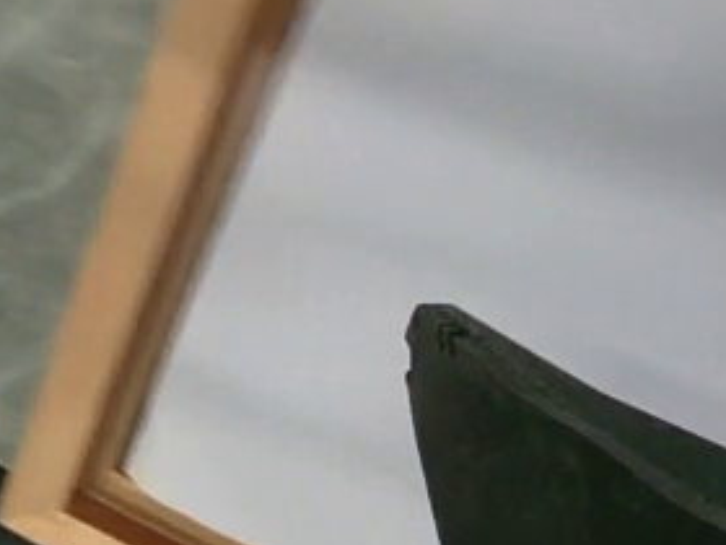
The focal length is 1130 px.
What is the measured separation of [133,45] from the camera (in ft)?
0.735

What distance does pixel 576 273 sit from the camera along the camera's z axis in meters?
0.232

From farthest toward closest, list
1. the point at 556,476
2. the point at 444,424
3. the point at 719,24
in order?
1. the point at 719,24
2. the point at 444,424
3. the point at 556,476

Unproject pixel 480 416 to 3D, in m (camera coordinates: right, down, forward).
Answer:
(0.012, 0.015, 0.126)

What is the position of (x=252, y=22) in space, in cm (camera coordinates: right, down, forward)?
(-2.0, -4.5, 20.3)

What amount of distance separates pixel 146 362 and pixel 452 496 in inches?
5.13

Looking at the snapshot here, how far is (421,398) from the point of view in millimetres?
150

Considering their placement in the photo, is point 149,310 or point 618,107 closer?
point 618,107

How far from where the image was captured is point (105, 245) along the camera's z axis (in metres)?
0.227

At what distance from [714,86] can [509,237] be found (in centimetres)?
4.6

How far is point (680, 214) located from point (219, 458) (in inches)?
4.51

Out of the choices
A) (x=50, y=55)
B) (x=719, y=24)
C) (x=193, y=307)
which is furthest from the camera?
(x=193, y=307)

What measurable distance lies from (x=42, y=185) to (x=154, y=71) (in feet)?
0.170

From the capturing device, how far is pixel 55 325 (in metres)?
0.260

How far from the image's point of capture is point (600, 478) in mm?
97

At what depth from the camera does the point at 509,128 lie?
22.0 centimetres

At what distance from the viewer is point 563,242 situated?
229 mm

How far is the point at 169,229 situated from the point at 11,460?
0.094 metres

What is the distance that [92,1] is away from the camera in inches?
8.71

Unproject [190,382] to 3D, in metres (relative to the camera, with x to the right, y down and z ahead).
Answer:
(-0.040, 0.025, 0.259)

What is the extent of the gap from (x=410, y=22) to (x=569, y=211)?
47 millimetres

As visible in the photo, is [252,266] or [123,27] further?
[252,266]
